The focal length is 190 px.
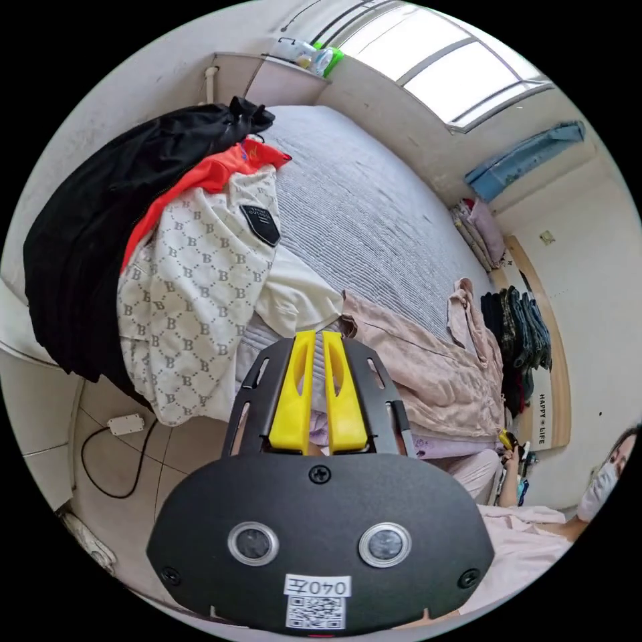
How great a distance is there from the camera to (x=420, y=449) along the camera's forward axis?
33.7cm

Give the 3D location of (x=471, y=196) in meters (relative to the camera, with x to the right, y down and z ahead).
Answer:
(1.560, -1.377, 1.315)

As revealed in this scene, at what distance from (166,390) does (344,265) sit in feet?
1.148

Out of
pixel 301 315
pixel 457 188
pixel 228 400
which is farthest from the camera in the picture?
pixel 457 188

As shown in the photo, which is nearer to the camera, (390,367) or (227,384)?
(227,384)

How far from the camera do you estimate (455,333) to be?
541 millimetres

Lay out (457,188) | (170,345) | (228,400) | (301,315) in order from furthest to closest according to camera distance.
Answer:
(457,188) > (301,315) > (228,400) > (170,345)

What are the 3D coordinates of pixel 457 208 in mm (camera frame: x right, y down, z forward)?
(1348, -1207, 1388)

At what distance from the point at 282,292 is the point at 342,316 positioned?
0.336 feet

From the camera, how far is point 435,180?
135.3 cm

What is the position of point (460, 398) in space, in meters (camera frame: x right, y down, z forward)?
(0.419, 0.218, 0.464)

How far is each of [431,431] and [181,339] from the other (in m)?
0.486

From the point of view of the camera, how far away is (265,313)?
240 mm

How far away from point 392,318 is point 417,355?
0.347 feet

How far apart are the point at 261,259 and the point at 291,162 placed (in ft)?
1.365

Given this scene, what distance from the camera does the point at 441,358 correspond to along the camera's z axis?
1.439 feet

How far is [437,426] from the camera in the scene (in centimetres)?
35.6

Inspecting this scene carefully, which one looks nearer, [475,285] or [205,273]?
[205,273]

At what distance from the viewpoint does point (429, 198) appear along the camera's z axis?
1.132 metres

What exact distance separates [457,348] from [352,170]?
29.26 inches

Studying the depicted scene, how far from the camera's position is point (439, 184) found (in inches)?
54.08

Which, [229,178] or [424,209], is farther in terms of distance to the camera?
[424,209]

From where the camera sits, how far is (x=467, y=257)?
3.729ft
